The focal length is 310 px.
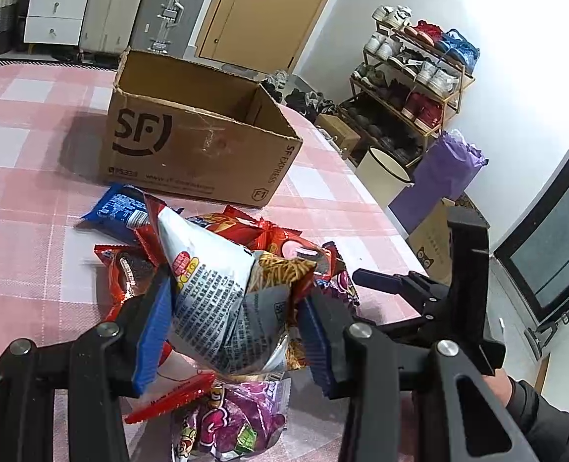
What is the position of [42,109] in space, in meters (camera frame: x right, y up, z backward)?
(-0.387, 0.189, -0.348)

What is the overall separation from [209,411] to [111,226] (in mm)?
212

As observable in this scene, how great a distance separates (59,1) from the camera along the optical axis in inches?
46.01

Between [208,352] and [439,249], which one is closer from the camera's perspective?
[208,352]

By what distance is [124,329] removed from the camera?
79 millimetres

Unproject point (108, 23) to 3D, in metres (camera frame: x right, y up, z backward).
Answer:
(-1.210, 1.456, -1.516)

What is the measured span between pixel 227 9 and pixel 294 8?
719 millimetres

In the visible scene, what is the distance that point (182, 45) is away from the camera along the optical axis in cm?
191.1

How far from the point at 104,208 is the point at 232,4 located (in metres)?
2.861

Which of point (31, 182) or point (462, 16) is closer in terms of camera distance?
point (31, 182)

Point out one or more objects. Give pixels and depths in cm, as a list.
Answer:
- shoe rack (417, 75): 173.3 cm
- open cardboard SF box (193, 134): 33.0 cm
- blue cookie pack (118, 209): 28.8 cm

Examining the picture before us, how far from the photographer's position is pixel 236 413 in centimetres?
20.2

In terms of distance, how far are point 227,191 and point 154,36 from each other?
2.102 metres

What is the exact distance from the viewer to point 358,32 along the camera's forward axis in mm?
2368

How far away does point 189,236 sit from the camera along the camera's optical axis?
4.79 inches

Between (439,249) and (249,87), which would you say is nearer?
(249,87)

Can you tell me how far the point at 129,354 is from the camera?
2.82 inches

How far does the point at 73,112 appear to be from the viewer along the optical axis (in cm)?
38.4
